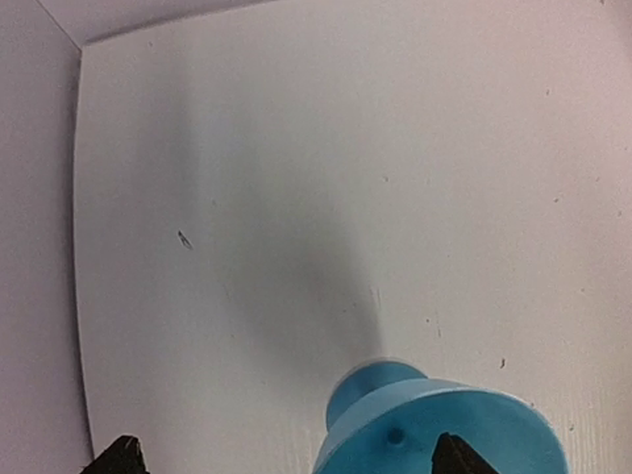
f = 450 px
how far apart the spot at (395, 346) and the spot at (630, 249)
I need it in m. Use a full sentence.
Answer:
As the crow flies, the spot at (395, 346) to the spot at (630, 249) is 0.197 metres.
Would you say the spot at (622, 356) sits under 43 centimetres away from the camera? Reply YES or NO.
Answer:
YES
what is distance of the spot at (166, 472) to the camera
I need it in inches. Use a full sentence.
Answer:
The z-distance from the camera to the spot at (166, 472) is 10.6 inches.
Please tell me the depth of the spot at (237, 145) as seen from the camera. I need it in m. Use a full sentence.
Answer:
The spot at (237, 145) sits 0.316 metres from the camera.
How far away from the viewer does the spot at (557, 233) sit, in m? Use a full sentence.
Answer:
The spot at (557, 233) has a depth from the camera of 0.290 metres.
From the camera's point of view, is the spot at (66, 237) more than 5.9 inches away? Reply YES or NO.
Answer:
YES
